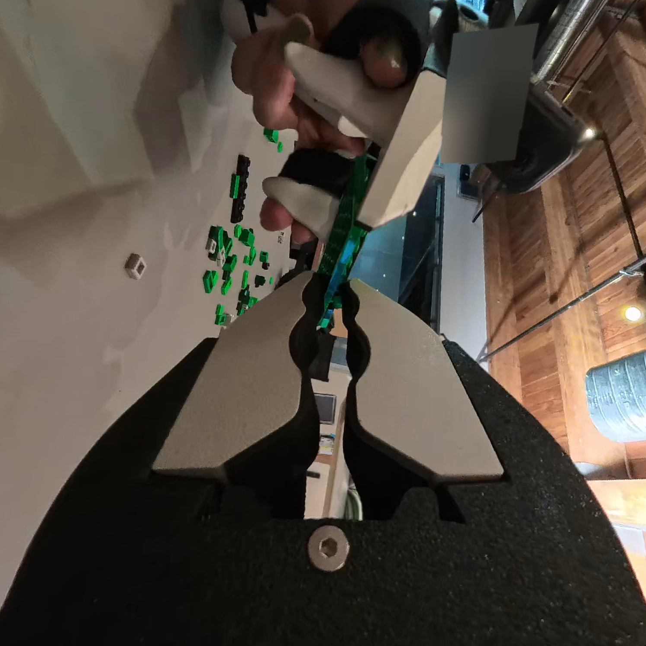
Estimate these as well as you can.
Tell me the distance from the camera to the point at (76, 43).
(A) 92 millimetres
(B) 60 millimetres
A
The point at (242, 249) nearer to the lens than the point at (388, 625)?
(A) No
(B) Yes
A
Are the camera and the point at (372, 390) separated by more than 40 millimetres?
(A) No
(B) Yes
B
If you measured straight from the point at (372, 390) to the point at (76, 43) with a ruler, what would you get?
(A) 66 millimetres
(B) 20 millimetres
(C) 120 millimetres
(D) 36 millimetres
C
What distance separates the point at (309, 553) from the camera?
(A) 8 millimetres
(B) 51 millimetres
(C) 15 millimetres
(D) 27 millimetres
B
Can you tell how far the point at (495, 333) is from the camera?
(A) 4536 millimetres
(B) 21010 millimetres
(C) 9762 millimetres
A
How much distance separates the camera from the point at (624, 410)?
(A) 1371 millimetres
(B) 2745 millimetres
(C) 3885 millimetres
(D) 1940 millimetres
D
